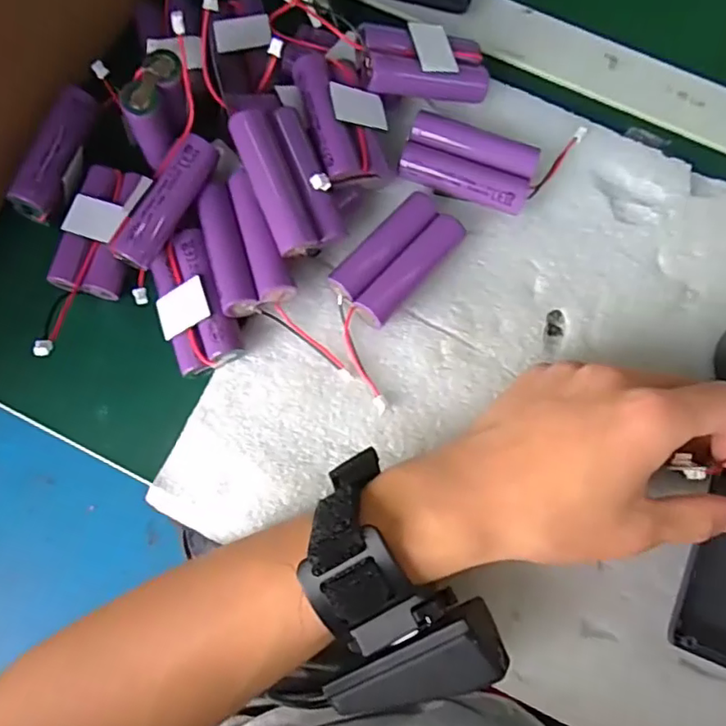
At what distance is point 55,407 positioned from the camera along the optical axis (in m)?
0.30

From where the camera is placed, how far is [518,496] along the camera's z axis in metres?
0.22

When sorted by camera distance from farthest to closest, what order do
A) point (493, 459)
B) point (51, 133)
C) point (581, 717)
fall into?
point (51, 133) → point (581, 717) → point (493, 459)

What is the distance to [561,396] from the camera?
0.23m

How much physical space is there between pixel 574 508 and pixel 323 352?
0.13 meters

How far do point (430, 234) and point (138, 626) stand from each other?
219mm

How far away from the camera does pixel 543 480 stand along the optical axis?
0.22m

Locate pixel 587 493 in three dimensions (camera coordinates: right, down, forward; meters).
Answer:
(0.082, 0.048, 0.216)

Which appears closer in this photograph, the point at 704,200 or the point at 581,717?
the point at 581,717

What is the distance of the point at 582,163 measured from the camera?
31.6 cm

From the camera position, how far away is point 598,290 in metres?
0.30

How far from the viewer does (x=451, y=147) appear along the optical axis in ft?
0.98

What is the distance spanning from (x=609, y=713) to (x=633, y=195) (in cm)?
25.0

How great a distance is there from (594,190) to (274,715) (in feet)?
1.32

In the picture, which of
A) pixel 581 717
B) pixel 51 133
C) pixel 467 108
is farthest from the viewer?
pixel 467 108

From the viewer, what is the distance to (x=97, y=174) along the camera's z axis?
30.8 centimetres

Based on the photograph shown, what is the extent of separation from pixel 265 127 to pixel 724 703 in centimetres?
32.3

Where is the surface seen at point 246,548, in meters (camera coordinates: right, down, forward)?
(-0.049, 0.079, 0.250)

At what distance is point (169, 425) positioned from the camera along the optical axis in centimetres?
28.7

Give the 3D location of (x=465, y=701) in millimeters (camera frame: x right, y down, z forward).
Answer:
(76, 252, 439)

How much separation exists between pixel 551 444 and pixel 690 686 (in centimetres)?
13.4

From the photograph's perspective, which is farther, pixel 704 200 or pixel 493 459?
pixel 704 200
